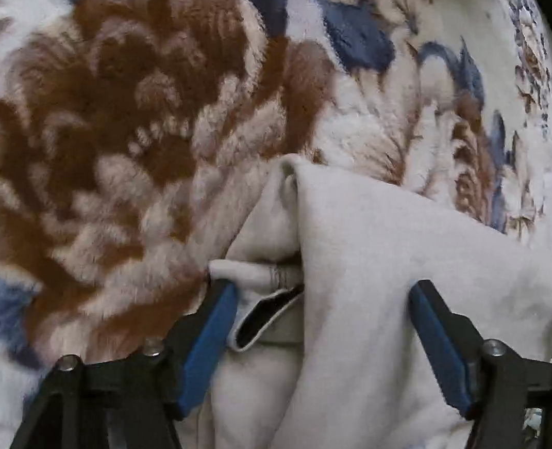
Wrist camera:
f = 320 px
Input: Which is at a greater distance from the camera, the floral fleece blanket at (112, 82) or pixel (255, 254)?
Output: Pixel (255, 254).
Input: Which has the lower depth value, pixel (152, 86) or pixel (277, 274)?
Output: Pixel (152, 86).
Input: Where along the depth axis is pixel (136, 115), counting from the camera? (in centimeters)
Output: ~9 cm.
